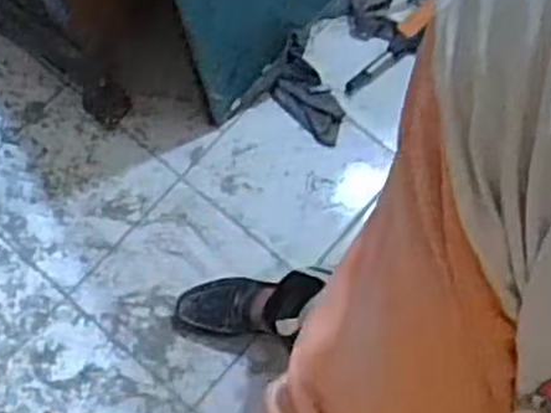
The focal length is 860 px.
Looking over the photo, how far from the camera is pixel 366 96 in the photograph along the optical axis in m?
1.67

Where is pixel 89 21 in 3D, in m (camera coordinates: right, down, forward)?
(-0.322, -0.321, 1.476)

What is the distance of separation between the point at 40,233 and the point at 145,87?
34.4 centimetres

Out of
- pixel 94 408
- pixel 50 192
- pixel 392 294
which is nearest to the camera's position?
pixel 392 294

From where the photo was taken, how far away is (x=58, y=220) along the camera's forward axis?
5.282 ft

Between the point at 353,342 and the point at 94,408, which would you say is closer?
the point at 353,342

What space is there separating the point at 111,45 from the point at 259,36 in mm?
293

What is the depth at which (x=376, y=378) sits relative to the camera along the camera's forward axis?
0.40m

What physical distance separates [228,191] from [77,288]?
0.33 meters

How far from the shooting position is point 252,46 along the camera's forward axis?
1.66 metres

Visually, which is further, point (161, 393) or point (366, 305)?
point (161, 393)

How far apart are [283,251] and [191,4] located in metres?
0.48

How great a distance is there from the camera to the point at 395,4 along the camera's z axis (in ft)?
5.72

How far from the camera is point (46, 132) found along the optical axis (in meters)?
1.67

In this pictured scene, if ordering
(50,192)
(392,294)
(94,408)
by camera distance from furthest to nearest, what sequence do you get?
(50,192), (94,408), (392,294)

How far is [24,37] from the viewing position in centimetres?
150.1

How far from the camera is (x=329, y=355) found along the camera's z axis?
40.3 centimetres

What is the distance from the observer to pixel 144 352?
4.995 feet

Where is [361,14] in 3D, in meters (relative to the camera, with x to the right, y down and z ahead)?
(0.175, -0.390, 1.745)

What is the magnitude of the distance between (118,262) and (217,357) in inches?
9.93

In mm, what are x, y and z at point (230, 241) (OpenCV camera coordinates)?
(-84, 64, 1592)

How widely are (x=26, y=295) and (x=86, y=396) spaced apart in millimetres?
215

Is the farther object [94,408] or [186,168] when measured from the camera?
[186,168]
